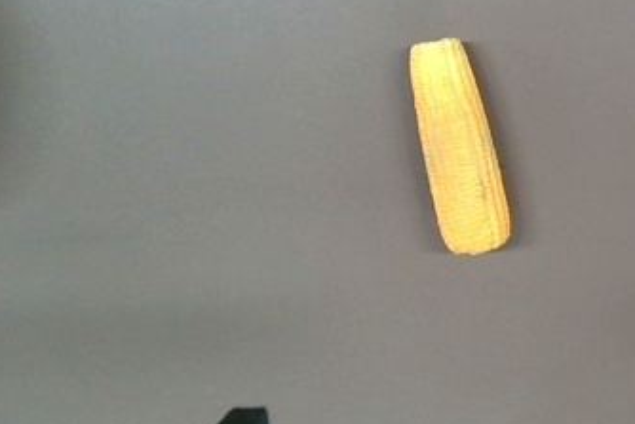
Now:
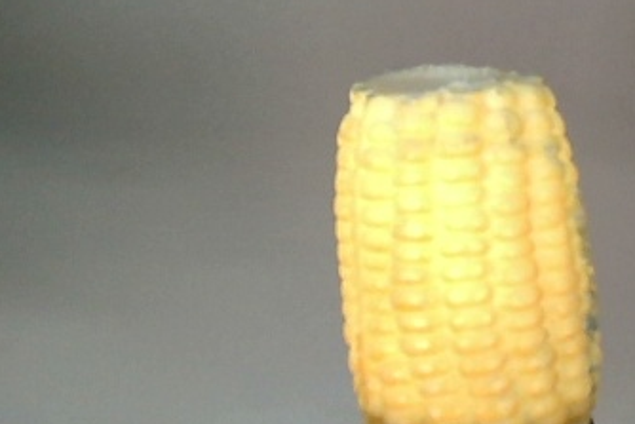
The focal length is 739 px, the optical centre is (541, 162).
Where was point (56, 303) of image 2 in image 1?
[13, 357]
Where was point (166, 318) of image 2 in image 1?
[107, 366]
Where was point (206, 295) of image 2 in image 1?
[143, 340]
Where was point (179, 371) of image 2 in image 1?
[114, 420]
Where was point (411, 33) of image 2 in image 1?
[308, 101]
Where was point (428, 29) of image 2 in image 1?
[320, 98]
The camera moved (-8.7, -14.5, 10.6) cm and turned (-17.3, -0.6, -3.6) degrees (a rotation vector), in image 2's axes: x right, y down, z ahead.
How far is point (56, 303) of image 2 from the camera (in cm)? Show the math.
Same point in image 1: (13, 357)
Lens distortion: too large to triangulate
Depth by eye ≈ 48.8 cm
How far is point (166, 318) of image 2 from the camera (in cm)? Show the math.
Same point in image 1: (107, 366)
Lens distortion: small
Corrected for the turn = (107, 366) rotated by (17.3, 0.6, 3.6) degrees = (126, 111)
Parallax in y = 111 - 318 = -207 px
Pixels from centre = 111 - 162 = -51 px
Depth = (focal length · move down - pixels from centre · move ahead) / parallax = (739 · (-14.5) - (-51) · 10.6) / (-207) = (-10715.5 - (-540.6)) / (-207) = -10174.9 / (-207) = 49.2 cm
